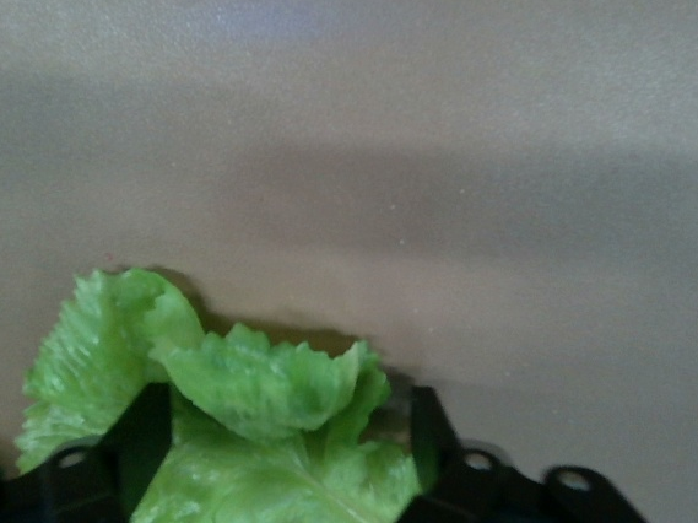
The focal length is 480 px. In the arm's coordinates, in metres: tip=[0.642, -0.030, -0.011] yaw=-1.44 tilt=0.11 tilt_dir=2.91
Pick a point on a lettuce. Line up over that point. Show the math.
Lettuce: at (264, 426)
Going straight down, the gripper lands at: (295, 403)
Gap right in the picture ≈ -0.006 m
Gap up in the picture ≈ 0.012 m (measured parallel to the ground, though from here the point appears below the landing spot)
Picture right, in the arm's axes = (cos(yaw), sin(yaw)) = (cos(-1.44), sin(-1.44)) = (0.130, -0.991)
Picture up, in the arm's axes = (-sin(yaw), cos(yaw)) = (0.991, 0.130)
Move = gap right × picture right + gap up × picture up = -0.006 × (0.130, -0.991) + 0.012 × (0.991, 0.130) = (0.011, 0.008) m
Goal = tip + move = (0.642, -0.030) + (0.011, 0.008) = (0.653, -0.022) m
Length of the move = √(0.011² + 0.008²) = 0.014 m
Lined up to begin with (within 0.02 m)? 0.014 < 0.02, so yes
